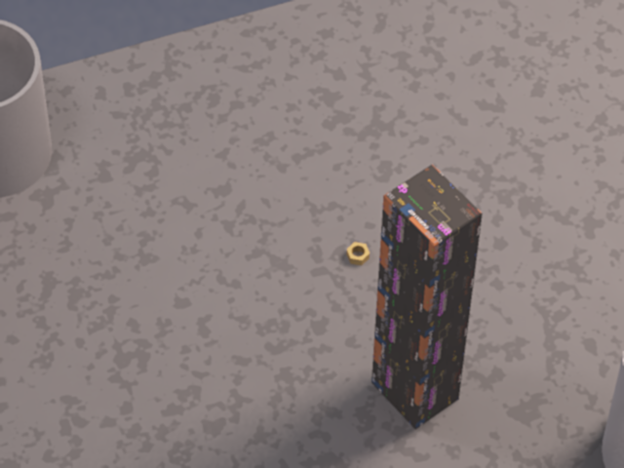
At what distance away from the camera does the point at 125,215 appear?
58.37 inches

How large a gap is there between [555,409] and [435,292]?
0.170m

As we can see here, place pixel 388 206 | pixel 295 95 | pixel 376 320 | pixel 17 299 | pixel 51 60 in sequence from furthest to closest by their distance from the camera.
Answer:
pixel 51 60 → pixel 295 95 → pixel 17 299 → pixel 376 320 → pixel 388 206

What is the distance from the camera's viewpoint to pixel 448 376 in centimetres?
136.9

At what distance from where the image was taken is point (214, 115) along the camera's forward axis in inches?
60.26

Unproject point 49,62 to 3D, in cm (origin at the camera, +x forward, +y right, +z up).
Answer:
(274.1, -31.6, 20.6)

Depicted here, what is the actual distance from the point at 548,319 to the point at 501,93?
0.600 ft

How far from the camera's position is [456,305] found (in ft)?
4.282

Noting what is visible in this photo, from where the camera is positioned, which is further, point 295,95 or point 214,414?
point 295,95

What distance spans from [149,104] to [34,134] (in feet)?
0.339

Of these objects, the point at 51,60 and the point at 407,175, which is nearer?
the point at 407,175

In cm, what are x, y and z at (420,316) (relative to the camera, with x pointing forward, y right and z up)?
(129.5, 6.2, -4.7)

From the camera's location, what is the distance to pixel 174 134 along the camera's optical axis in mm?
1521

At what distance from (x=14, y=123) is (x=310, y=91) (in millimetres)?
217

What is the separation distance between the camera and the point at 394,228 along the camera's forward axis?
126.1 centimetres

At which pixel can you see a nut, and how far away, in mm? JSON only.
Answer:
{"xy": [361, 249], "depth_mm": 1466}

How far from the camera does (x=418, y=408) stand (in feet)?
4.502

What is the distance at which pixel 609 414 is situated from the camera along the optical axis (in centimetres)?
135.6
